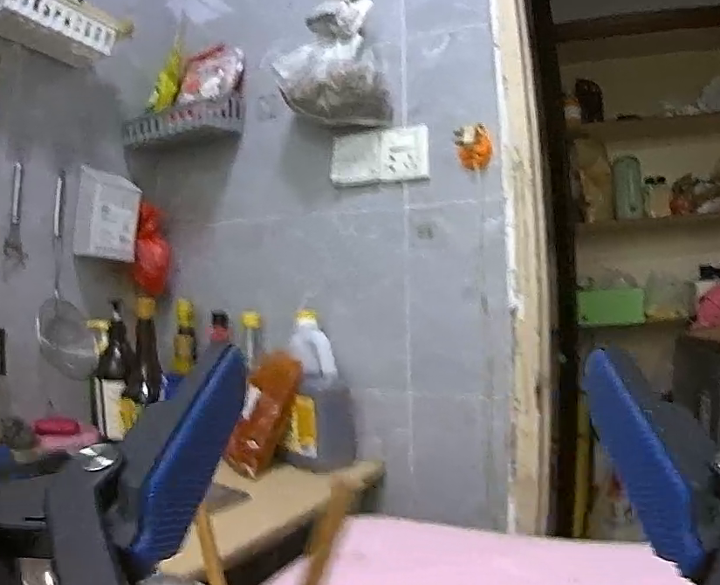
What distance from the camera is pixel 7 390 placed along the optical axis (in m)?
0.78

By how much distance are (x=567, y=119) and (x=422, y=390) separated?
151.2cm

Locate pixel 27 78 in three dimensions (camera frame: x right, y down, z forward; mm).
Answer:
(-621, -358, 789)

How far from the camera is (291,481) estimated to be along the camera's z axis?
765 millimetres

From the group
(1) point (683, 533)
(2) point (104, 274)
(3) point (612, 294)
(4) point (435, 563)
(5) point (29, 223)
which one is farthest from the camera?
(3) point (612, 294)

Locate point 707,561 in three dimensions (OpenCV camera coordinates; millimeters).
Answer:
(53, 46, 65)

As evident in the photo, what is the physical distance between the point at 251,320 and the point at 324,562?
0.80 metres

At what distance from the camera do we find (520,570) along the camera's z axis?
1.459 ft

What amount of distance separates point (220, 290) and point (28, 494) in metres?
0.96

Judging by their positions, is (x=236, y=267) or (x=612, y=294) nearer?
(x=236, y=267)

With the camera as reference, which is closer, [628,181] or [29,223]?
[29,223]

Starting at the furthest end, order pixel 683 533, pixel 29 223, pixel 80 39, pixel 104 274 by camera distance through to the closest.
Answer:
pixel 104 274
pixel 29 223
pixel 80 39
pixel 683 533

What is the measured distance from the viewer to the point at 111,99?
97.4cm

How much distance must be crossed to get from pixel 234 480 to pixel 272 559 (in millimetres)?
178

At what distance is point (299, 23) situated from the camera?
0.95 meters

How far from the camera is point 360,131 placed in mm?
874

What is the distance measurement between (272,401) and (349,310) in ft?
0.65

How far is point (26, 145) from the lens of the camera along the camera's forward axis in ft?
2.65

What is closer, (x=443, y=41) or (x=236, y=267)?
(x=443, y=41)

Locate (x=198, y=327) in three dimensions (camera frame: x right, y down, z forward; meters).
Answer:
(-0.318, 0.076, 1.032)

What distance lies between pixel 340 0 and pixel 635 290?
55.94 inches

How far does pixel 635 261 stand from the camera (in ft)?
6.10

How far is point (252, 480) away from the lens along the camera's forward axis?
0.76 meters
